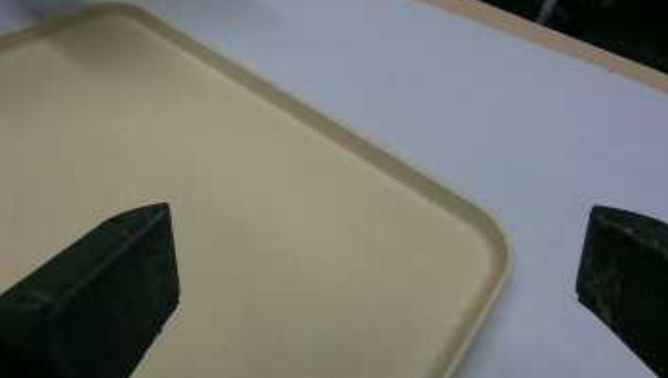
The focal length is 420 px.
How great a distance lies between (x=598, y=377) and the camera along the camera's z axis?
0.620 ft

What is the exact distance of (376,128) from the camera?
0.959 feet

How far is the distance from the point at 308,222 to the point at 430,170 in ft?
0.30

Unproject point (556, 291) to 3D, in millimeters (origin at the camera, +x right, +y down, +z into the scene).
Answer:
(119, 54, 218)

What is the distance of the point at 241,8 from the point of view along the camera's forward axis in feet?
1.28

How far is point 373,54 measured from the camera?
0.36 m

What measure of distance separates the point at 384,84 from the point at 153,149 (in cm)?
17.6

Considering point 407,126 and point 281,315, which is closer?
point 281,315

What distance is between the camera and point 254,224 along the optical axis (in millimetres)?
229

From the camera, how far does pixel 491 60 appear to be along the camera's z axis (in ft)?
1.19

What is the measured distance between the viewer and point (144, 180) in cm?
24.3

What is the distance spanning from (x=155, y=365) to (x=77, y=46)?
10.59 inches

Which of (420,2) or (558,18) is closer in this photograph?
(420,2)

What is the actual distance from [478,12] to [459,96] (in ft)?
0.64

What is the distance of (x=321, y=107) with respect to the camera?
0.30m

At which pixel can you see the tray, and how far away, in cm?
[252,251], 21.8 cm

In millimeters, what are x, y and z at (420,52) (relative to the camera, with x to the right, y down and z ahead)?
(77, -120, 364)
